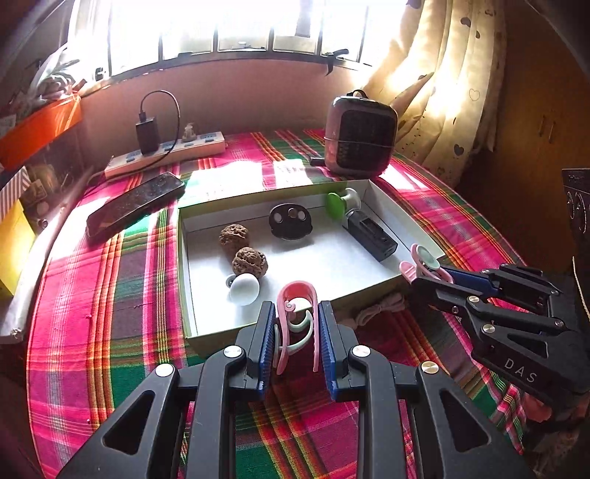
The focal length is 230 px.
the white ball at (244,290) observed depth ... 0.168 metres.
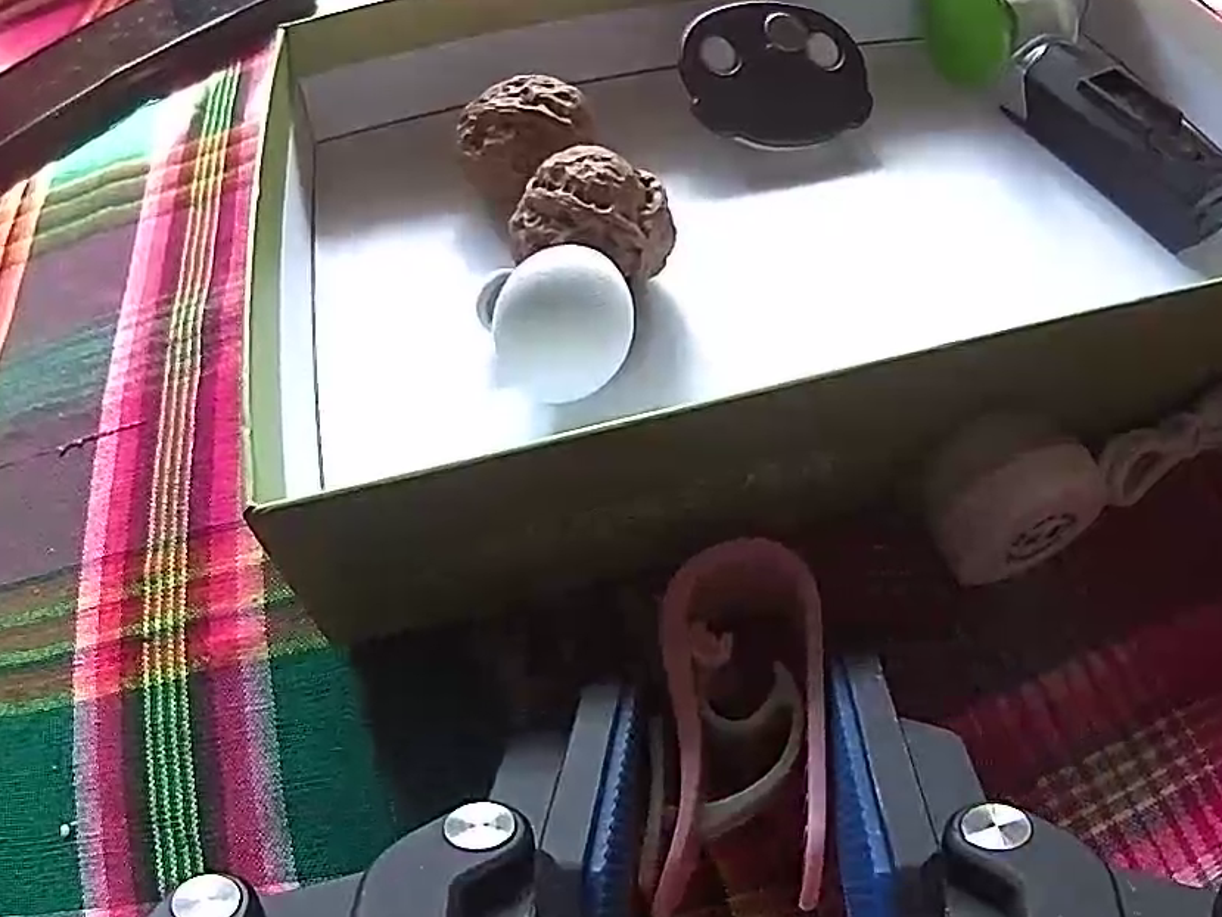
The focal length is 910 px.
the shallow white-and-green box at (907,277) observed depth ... 0.180 metres.
